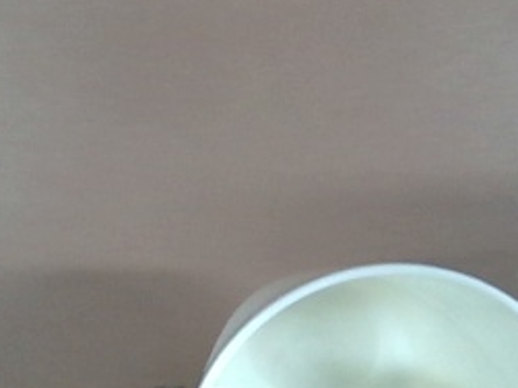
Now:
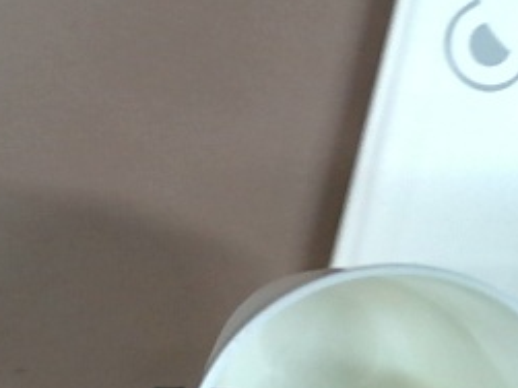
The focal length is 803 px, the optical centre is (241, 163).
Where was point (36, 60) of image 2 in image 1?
[493, 48]
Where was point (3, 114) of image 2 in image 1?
[473, 102]
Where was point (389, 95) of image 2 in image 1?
out of view
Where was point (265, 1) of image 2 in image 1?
out of view
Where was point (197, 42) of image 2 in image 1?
out of view
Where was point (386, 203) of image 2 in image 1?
out of view
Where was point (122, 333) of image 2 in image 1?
out of view
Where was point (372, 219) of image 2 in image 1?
out of view
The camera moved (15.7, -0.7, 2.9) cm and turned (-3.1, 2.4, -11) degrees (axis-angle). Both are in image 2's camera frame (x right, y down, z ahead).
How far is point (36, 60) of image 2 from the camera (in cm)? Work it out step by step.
Match in image 1: (493, 48)
Lens distortion: small
With the camera's turn undone = (493, 48) rotated by (3.1, -2.4, 11) degrees = (480, 52)
Disparity in x = 480 - 36 = 444 px
Pixels from centre = 480 - 241 = 239 px
Depth = (focal length * move right - pixels from centre * move ahead) / disparity = (803 * 15.7 - 239 * 2.9) / 444 = (12607.1 - 693.1) / 444 = 11914 / 444 = 26.8 cm
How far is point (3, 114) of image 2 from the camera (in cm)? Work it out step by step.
Match in image 1: (473, 102)
Lens distortion: small
With the camera's turn undone = (473, 102) rotated by (3.1, -2.4, 11) degrees = (449, 101)
Disparity in x = 449 - 3 = 446 px
Pixels from centre = 449 - 241 = 208 px
Depth = (focal length * move right - pixels from centre * move ahead) / disparity = (803 * 15.7 - 208 * 2.9) / 446 = (12607.1 - 603.2) / 446 = 12003.9 / 446 = 26.9 cm
